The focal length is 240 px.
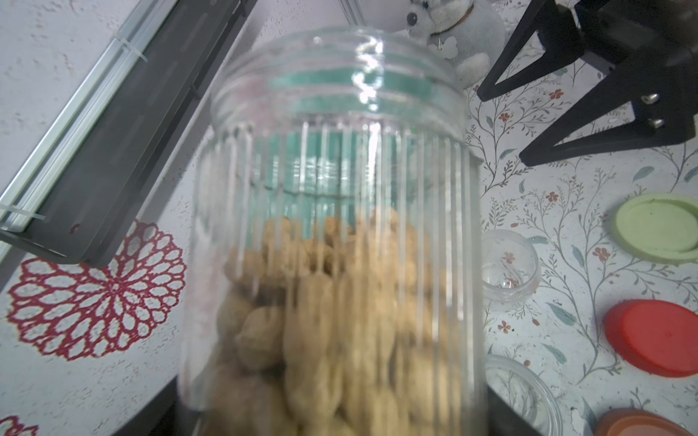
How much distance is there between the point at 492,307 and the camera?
35.3 centimetres

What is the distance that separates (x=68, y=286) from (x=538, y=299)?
63.7cm

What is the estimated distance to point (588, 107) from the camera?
152 millimetres

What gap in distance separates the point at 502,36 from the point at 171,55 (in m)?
0.553

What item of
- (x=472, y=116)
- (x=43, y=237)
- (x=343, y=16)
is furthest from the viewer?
(x=343, y=16)

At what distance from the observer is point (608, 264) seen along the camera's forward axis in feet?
1.012

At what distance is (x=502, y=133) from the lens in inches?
17.10

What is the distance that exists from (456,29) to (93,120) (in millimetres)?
567

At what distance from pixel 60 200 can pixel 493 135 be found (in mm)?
636

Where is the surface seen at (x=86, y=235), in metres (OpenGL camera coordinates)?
(-0.270, -0.020, -0.268)

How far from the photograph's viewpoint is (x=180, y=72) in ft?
1.129

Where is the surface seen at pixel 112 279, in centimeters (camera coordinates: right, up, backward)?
(-32.9, -9.0, -36.6)

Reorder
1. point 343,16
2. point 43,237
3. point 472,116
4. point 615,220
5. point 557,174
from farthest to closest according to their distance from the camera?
point 343,16
point 472,116
point 557,174
point 615,220
point 43,237

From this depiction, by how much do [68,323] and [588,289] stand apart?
690 millimetres

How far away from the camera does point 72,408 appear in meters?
0.349

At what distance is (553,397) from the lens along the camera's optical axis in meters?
0.290

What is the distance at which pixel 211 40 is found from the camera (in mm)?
364

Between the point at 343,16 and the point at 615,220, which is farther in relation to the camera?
the point at 343,16

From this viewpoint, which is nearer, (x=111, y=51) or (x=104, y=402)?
(x=111, y=51)

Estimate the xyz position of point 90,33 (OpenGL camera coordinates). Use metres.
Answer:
(-0.318, 0.227, -0.321)

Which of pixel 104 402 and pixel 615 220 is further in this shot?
pixel 104 402

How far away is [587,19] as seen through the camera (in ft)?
0.645

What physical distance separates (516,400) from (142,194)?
523 millimetres
